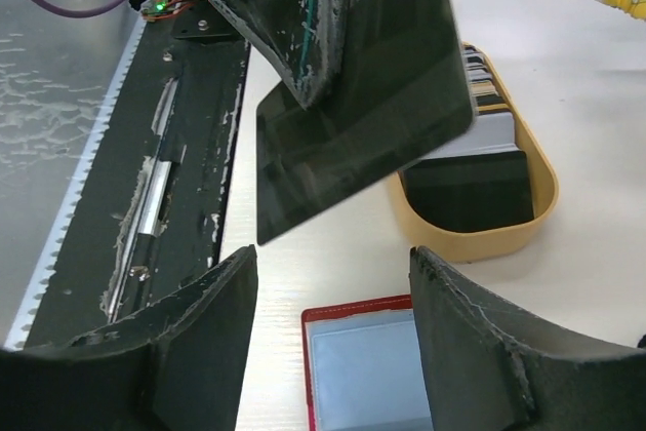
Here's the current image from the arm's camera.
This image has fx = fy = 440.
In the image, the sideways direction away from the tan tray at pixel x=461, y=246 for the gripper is left.
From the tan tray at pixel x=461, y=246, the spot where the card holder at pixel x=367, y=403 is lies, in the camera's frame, 6.1 centimeters to the left, 8.3 centimeters down and 3.3 centimeters back.
